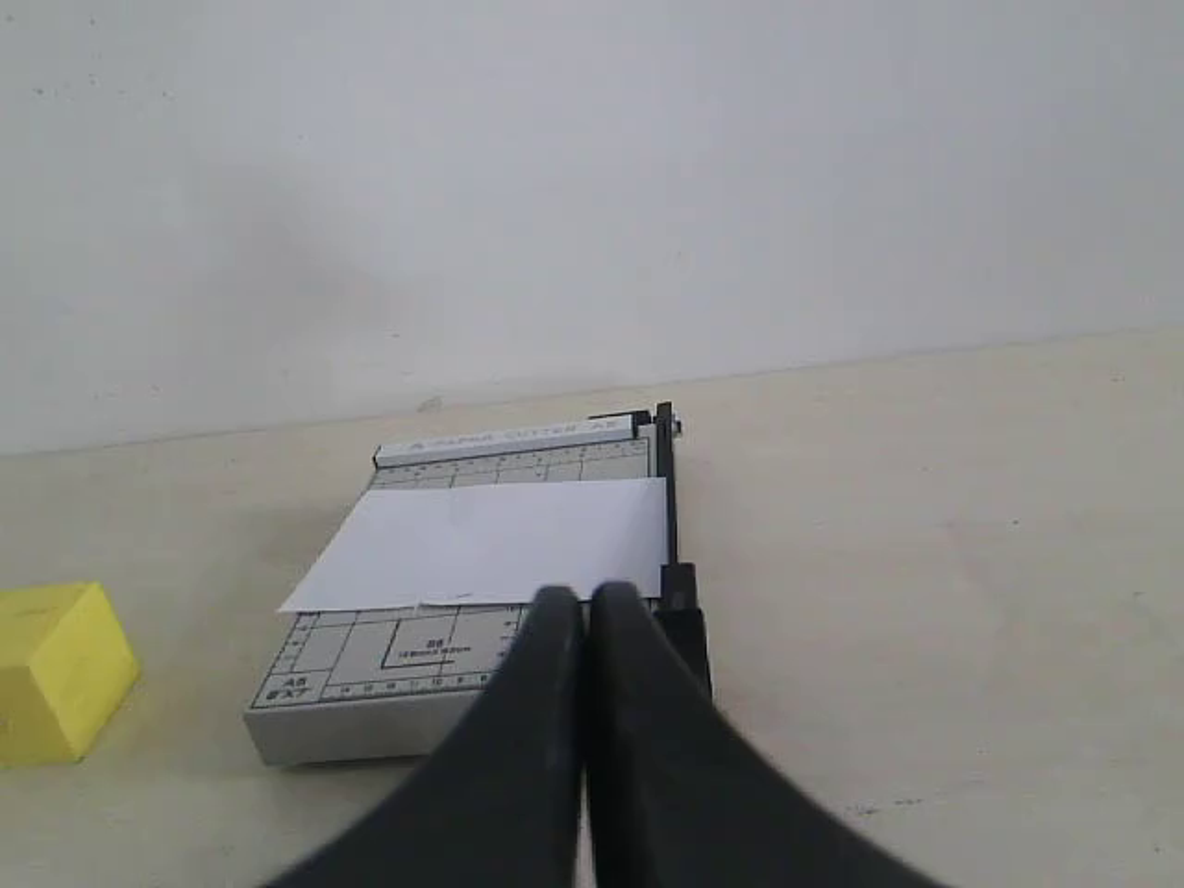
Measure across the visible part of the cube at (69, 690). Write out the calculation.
True size: about 8.2 cm
Opposite edges: (69, 585), (69, 761)
Apparent size = 761 - 585 = 176 px
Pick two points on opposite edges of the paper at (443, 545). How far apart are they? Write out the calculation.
True size: about 18.4 cm
Opposite edges: (324, 551), (665, 536)
Apparent size = sqrt((665 - 324)^2 + (551 - 536)^2) = 341 px
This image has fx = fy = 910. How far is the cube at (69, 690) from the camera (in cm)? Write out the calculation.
Depth = focal length * true size / apparent size = 910 * 8.2 / 176 = 42.4 cm
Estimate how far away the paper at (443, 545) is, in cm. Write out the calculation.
Depth = focal length * true size / apparent size = 910 * 18.4 / 341 = 49.1 cm
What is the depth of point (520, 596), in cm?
42.6
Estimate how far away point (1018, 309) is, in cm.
65.6
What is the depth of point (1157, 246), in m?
0.630
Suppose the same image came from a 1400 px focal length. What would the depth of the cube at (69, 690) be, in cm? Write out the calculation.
Depth = focal length * true size / apparent size = 1400 * 8.2 / 176 = 65.2 cm
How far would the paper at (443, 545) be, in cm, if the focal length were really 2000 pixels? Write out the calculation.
Depth = focal length * true size / apparent size = 2000 * 18.4 / 341 = 107.9 cm
